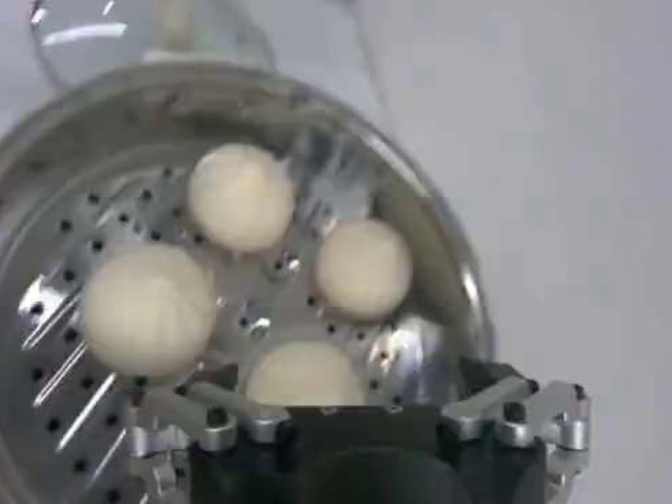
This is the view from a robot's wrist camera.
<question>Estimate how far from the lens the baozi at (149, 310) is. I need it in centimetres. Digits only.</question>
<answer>23.8</answer>
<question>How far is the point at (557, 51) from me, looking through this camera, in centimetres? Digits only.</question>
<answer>48.3</answer>
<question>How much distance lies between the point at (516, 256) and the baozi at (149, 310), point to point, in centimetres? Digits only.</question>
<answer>41.6</answer>
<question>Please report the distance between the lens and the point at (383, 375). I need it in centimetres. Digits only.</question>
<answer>33.8</answer>
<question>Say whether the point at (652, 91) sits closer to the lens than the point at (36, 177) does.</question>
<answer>nope</answer>
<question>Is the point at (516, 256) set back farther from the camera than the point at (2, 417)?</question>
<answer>yep</answer>
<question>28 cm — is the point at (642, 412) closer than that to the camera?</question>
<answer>nope</answer>
